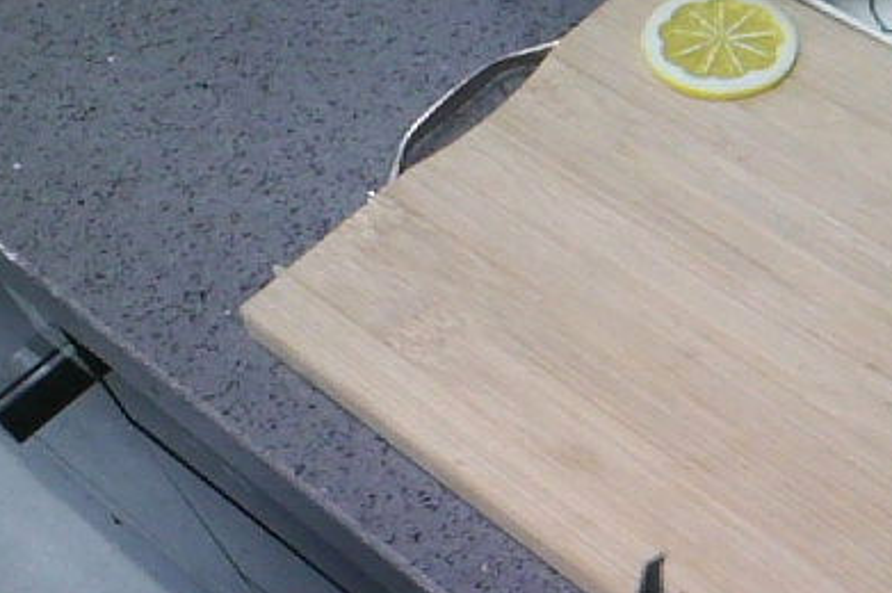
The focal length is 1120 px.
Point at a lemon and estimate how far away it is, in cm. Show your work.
Pixel: (719, 42)
Edges: (642, 43), (797, 43)
Size in pixels = 797 - 642 = 155 px
Actual size ≈ 5.8 cm
Distance from the camera = focal length · actual size / size in pixels = 1120 · 5.8 / 155 = 41.9 cm
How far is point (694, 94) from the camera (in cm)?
41.3
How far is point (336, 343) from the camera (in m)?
0.357
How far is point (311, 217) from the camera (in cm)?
40.2
